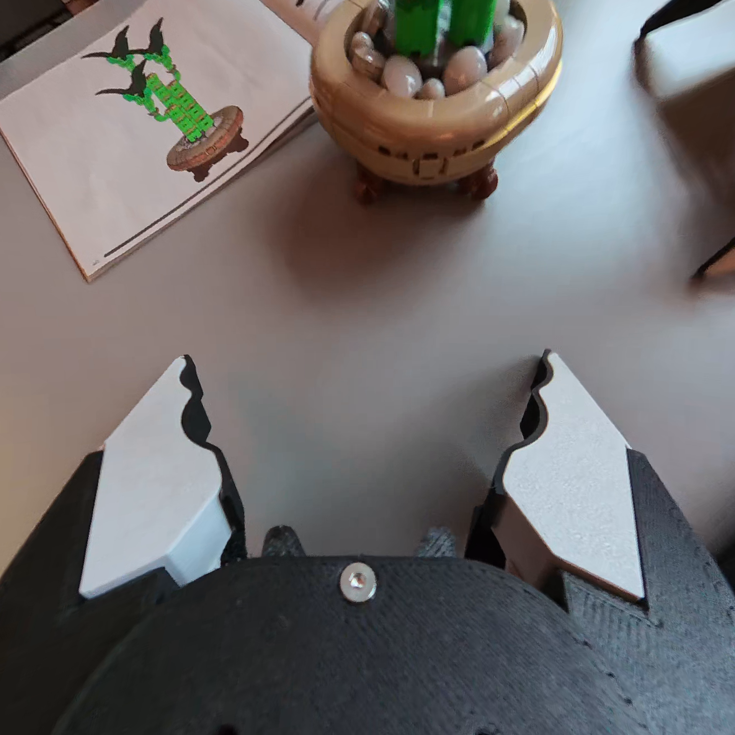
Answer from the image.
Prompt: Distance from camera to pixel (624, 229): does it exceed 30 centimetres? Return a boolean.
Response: false

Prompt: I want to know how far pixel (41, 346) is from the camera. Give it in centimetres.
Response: Around 16.8 centimetres.

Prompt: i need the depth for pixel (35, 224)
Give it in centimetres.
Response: Roughly 19.0 centimetres.

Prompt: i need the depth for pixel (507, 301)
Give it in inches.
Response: I'd estimate 5.8 inches.

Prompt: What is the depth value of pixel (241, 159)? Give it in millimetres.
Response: Maybe 183 millimetres.

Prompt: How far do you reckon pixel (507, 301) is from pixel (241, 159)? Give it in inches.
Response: Approximately 6.8 inches.

